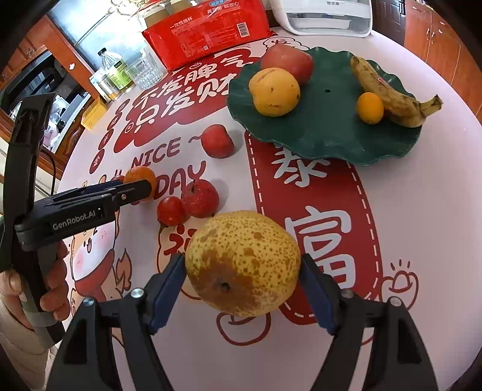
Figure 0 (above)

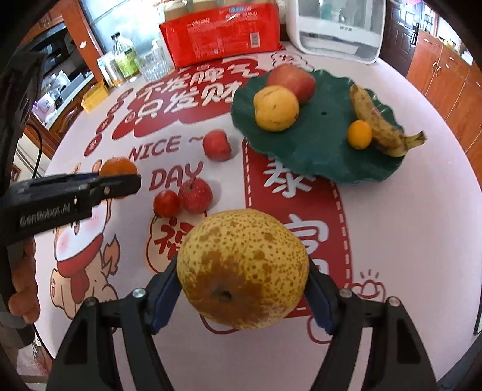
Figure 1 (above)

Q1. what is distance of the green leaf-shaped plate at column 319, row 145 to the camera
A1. approximately 187 millimeters

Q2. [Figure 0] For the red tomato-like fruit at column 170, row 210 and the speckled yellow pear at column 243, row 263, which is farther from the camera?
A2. the red tomato-like fruit

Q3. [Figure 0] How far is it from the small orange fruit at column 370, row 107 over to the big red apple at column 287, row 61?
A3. approximately 102 millimeters

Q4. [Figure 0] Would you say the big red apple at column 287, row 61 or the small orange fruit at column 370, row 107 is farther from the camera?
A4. the big red apple

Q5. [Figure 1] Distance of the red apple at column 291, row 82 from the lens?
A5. approximately 180 millimeters

